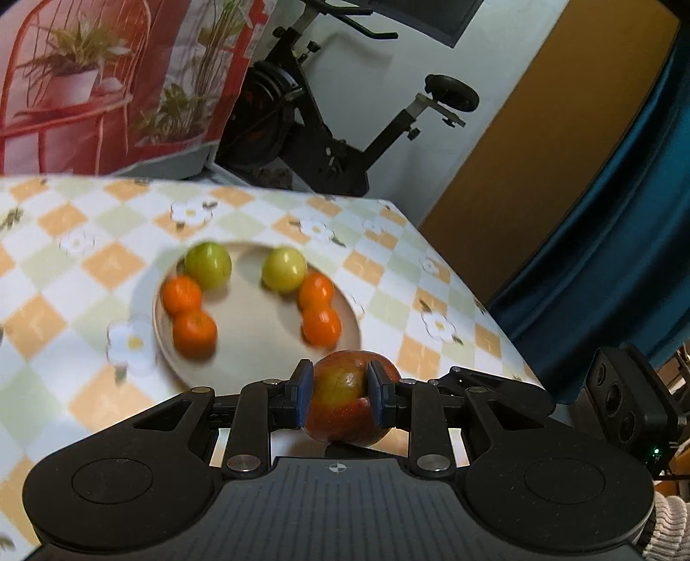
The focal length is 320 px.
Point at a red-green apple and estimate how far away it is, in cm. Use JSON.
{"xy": [340, 401], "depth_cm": 15.4}
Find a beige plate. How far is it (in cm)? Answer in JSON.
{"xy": [258, 345], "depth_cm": 28.4}
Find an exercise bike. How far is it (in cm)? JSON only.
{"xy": [327, 142], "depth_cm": 102.1}
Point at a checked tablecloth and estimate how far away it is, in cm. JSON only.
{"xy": [86, 268], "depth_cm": 24.8}
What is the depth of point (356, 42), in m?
1.116
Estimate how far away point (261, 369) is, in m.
0.268
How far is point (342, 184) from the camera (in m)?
1.225
